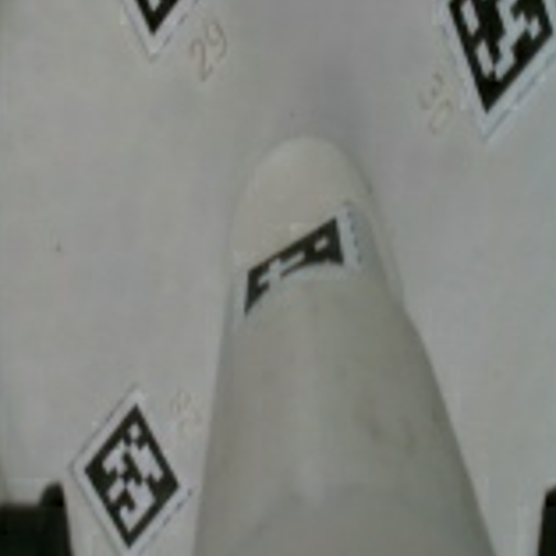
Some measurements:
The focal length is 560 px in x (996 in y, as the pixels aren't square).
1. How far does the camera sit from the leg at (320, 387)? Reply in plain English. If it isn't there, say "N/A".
Measured from the camera, the leg at (320, 387) is 7.5 cm away.
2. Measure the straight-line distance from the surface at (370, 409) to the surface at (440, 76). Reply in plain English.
Measured in 3D, the distance from the surface at (370, 409) to the surface at (440, 76) is 9.3 cm.
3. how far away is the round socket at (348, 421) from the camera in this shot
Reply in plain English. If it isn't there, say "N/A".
N/A
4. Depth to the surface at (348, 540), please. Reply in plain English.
The camera is separated from the surface at (348, 540) by 6.4 cm.
